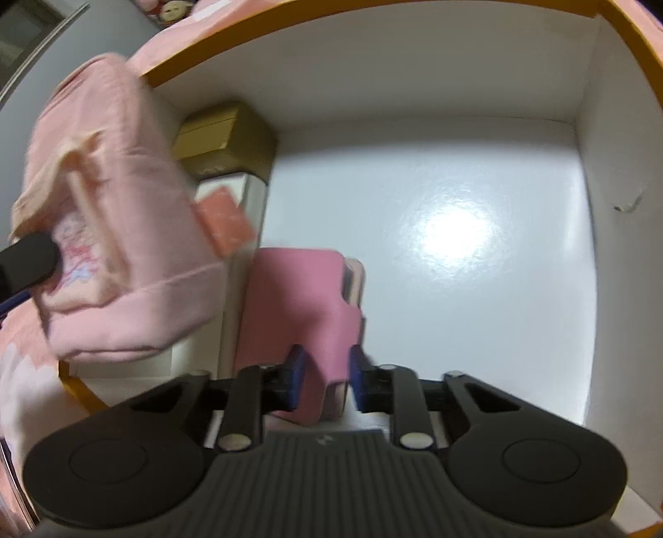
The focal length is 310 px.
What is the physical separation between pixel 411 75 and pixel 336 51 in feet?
0.149

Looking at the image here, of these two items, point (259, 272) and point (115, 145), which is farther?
point (259, 272)

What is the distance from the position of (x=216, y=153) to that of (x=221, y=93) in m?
0.046

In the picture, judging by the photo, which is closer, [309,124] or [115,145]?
[115,145]

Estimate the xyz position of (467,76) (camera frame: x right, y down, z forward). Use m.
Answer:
(0.080, -0.115, 0.136)

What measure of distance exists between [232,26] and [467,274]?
0.191 metres

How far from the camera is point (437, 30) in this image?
0.109 m

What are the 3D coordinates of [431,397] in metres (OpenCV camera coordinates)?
(0.031, 0.035, 0.085)

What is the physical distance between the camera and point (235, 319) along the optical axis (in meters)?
0.191

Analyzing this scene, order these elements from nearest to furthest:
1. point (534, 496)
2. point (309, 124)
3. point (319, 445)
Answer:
point (534, 496), point (319, 445), point (309, 124)

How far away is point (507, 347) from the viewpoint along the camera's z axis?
0.147 metres

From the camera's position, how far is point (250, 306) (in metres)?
0.192

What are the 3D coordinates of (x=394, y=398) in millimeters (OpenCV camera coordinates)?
(18, 32, 77)

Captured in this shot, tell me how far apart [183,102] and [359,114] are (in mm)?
129

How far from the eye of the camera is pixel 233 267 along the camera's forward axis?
19.0 centimetres

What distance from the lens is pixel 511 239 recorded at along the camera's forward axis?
0.155m

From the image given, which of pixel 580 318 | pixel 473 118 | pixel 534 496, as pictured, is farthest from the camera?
pixel 473 118

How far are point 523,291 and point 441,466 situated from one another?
13.6cm

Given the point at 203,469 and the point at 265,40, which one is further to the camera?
the point at 265,40

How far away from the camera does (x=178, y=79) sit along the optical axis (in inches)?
6.27

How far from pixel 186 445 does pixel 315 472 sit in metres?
0.027

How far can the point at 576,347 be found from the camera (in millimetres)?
129

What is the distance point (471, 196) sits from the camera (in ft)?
0.552
